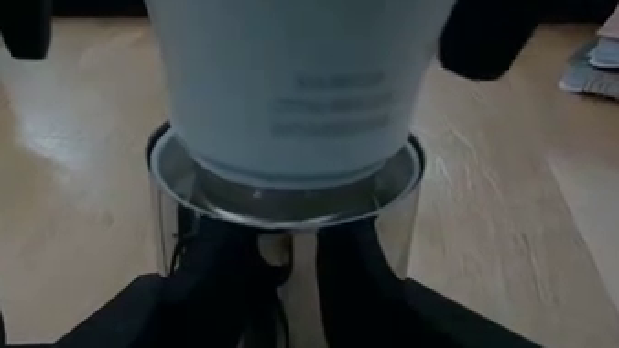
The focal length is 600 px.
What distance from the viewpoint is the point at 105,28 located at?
1.285ft

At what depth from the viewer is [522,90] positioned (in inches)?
11.90

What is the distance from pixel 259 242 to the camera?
0.081 m

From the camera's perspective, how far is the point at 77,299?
16.4 centimetres

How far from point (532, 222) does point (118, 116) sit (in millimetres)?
180

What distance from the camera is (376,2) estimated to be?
66mm

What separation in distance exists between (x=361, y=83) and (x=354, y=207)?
0.060ft

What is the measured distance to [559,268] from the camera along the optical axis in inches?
7.35

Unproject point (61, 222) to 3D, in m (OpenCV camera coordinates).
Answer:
(-0.087, 0.017, 0.196)

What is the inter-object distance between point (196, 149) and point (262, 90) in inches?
0.66

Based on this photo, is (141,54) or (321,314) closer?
(321,314)

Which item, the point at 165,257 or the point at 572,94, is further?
the point at 572,94

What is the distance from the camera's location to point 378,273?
0.088m

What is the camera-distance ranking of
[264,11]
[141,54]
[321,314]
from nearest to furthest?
[264,11], [321,314], [141,54]

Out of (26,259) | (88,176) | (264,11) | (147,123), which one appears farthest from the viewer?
(147,123)

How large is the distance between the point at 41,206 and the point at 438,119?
17.1 centimetres

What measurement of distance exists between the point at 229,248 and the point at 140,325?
0.055 feet

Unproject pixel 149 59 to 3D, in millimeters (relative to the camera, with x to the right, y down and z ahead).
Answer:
(-94, -67, 339)

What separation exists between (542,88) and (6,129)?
255 mm

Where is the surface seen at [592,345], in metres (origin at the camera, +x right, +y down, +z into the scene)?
(0.071, 0.044, 0.160)

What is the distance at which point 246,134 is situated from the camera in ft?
0.252

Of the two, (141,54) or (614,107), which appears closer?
(614,107)

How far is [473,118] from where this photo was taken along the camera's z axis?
0.275 metres
